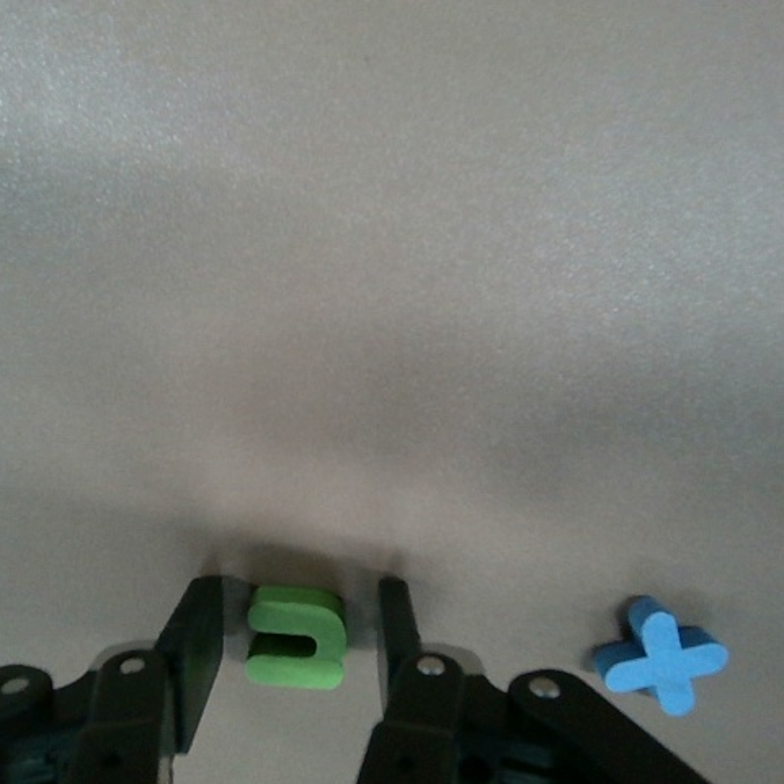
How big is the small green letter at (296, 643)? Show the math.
Physical size ≈ 2.3 cm
Endpoints: (294, 686), (299, 588)
Apparent size = √((299 − 294)² + (686 − 588)²) = 98 px
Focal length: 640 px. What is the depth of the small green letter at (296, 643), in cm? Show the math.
Distance from the camera = focal length × physical size ÷ apparent size = 640 × 2.3 ÷ 98 = 15.0 cm
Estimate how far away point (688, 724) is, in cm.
16.6
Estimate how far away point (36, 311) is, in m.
0.14
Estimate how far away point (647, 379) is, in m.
0.14
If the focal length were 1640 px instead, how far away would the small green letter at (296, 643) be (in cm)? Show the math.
Distance from the camera = focal length × physical size ÷ apparent size = 1640 × 2.3 ÷ 98 = 38.5 cm
